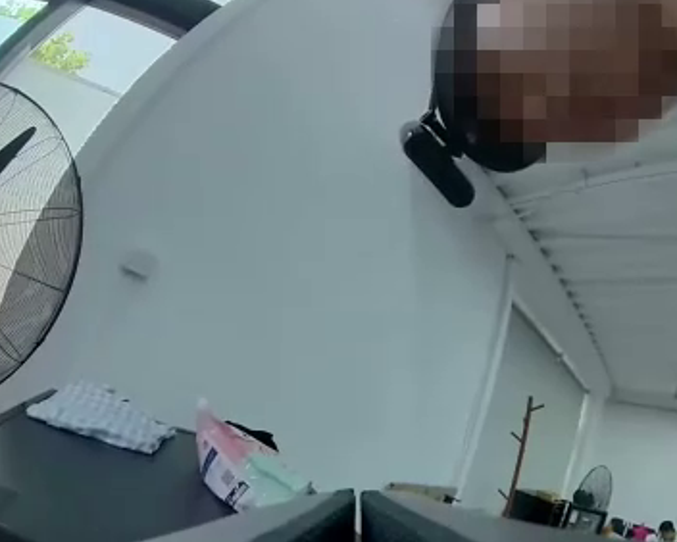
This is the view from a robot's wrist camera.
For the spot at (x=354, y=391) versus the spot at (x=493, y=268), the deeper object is the spot at (x=493, y=268).
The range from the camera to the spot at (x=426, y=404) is 1.5 meters.
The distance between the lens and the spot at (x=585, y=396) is 3.6 meters.
